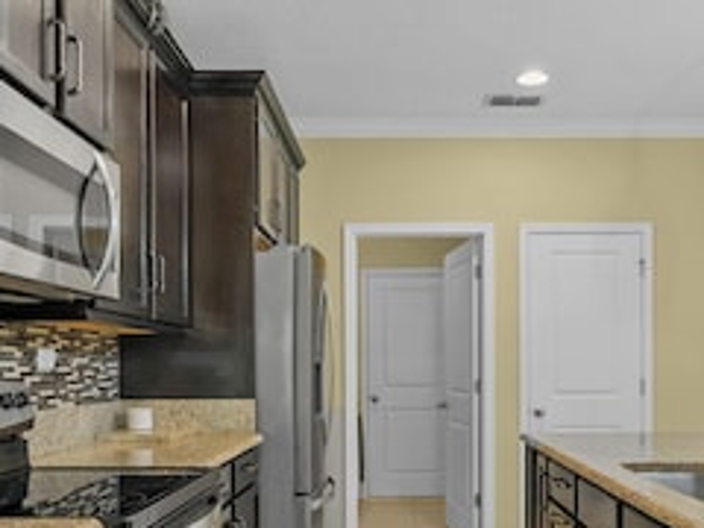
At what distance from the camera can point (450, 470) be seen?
5464mm

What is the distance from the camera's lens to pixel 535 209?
4.87 m

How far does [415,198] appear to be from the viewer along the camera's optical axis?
4.89 metres

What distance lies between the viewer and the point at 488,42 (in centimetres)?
379

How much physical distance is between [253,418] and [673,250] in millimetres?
2886

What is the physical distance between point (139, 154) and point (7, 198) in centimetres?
120

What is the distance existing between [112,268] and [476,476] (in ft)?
10.6

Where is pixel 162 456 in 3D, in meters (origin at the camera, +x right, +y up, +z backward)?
(-0.59, -0.62, -2.50)

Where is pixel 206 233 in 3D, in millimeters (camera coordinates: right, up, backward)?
(-614, 108, -3513)

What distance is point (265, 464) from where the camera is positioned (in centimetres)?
337

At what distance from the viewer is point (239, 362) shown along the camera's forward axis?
3.48 meters

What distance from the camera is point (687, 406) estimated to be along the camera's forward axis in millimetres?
4733

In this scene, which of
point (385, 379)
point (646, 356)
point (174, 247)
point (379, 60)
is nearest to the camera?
point (174, 247)

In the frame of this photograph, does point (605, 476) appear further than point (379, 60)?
No

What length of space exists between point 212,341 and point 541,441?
149cm

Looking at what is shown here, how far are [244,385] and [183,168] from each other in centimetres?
95

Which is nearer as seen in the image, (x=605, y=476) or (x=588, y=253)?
(x=605, y=476)

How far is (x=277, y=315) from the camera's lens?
348 cm

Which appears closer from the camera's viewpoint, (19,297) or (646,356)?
(19,297)

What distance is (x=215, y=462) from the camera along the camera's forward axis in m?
2.28

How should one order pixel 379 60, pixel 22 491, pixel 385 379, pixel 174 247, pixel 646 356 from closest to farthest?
pixel 22 491 → pixel 174 247 → pixel 379 60 → pixel 646 356 → pixel 385 379

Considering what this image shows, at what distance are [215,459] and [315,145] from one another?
9.65 feet

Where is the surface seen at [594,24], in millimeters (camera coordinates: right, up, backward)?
(1067, 1016, -3579)
